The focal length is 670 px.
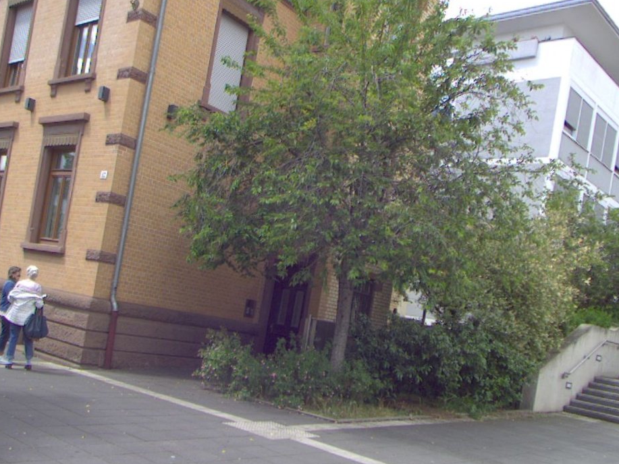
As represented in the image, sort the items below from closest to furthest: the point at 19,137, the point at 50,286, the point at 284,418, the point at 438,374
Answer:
the point at 284,418, the point at 438,374, the point at 50,286, the point at 19,137

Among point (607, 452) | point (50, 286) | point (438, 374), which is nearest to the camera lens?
point (607, 452)

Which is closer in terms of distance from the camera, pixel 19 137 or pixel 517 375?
pixel 517 375

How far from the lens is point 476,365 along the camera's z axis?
483 inches

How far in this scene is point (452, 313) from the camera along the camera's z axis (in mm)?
16182

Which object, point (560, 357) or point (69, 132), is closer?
point (69, 132)

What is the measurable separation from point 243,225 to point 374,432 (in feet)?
11.6

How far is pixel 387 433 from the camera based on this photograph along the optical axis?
30.1ft

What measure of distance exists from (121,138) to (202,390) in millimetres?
4828

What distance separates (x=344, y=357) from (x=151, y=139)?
5513 millimetres

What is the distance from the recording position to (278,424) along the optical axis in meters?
8.55

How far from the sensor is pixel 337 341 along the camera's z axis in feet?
37.6

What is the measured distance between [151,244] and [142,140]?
1945 mm

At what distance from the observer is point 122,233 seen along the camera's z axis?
41.1 feet

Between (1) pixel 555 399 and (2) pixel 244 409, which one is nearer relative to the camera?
(2) pixel 244 409

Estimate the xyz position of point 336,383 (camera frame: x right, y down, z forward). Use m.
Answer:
(0.43, 2.36, 10.65)

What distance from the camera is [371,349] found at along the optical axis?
1175cm

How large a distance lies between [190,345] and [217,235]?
14.1 feet

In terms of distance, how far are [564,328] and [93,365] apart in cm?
1074

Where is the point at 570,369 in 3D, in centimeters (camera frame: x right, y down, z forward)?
(593, 306, 1550)

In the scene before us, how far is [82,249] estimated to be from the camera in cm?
1255

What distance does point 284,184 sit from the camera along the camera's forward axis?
9.54m

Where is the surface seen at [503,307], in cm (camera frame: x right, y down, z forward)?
(402, 154, 1415)
